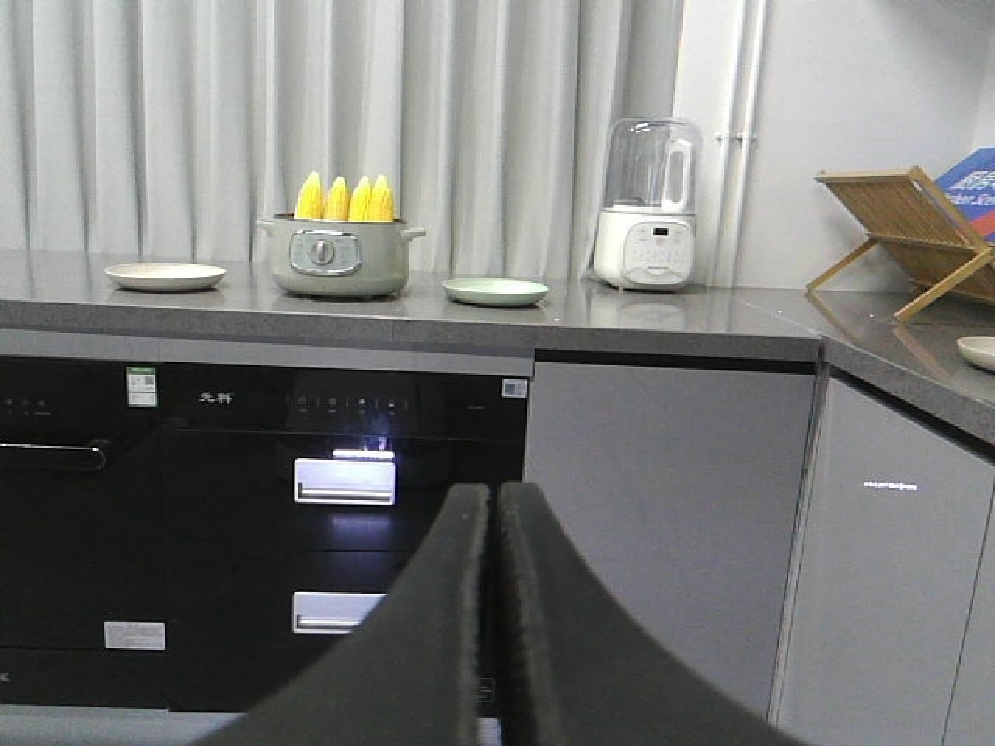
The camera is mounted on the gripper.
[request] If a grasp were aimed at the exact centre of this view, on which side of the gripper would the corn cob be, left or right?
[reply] left
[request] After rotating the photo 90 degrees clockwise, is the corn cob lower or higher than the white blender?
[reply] higher
